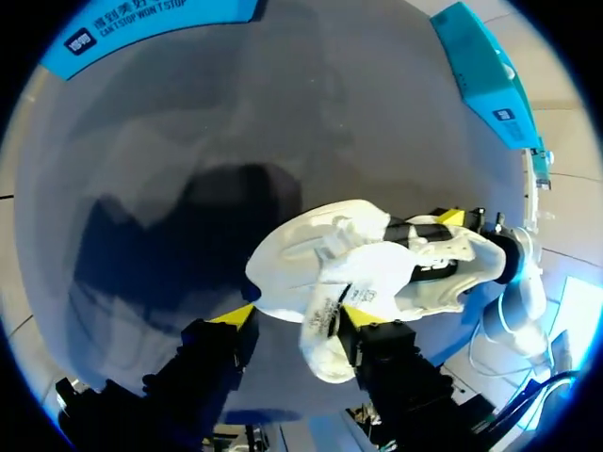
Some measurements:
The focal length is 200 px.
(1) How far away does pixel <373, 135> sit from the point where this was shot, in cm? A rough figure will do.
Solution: I'd estimate 20 cm.
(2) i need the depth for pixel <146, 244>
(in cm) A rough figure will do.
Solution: 16 cm.
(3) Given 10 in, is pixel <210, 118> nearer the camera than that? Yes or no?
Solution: Yes
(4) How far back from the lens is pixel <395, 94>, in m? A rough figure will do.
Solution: About 0.20 m from the camera.
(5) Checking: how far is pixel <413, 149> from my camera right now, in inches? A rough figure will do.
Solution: Roughly 9 in from the viewpoint.
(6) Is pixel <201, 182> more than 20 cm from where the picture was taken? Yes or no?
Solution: No
